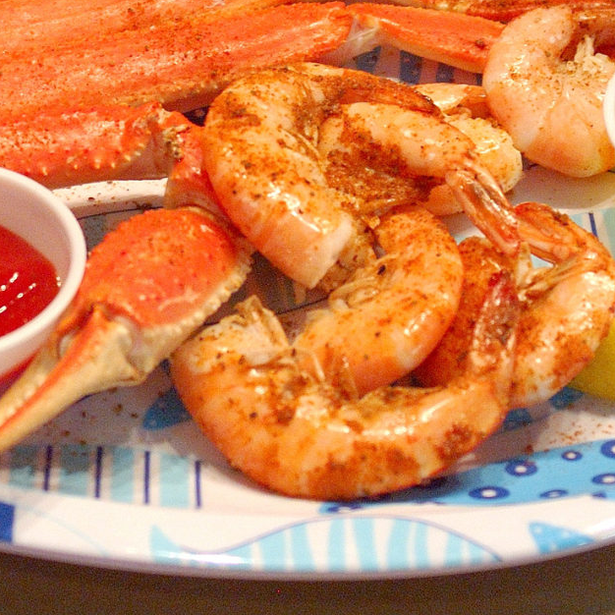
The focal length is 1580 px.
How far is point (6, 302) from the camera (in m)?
0.32
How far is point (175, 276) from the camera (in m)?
0.33
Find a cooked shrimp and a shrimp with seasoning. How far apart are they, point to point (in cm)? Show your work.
Cooked shrimp: at (330, 415), depth ≈ 31.5 cm
Shrimp with seasoning: at (545, 306), depth ≈ 33.7 cm
Difference across the image ≈ 5.1 cm
Depth difference = 33.7 - 31.5 = 2.2 cm
Distance = sqrt(difference across the image^2 + depth difference^2) = sqrt(5.1^2 + 2.2^2) = 5.6 cm
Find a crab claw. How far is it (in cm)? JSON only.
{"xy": [102, 332], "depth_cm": 31.2}
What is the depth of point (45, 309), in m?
0.32
